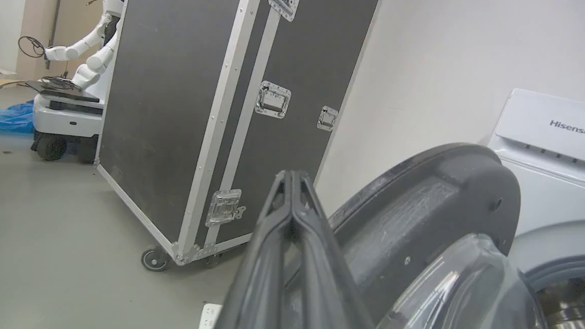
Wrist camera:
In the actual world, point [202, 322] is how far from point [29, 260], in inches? It comes to 25.6 in.
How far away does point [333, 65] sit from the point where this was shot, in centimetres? 103.2 cm.
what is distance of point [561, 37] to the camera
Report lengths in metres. Estimated at 0.743 m.
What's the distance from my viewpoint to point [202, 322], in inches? I'd estimate 30.7 in.
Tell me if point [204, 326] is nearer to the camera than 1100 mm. Yes
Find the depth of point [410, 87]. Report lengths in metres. Maybe 1.065 m.
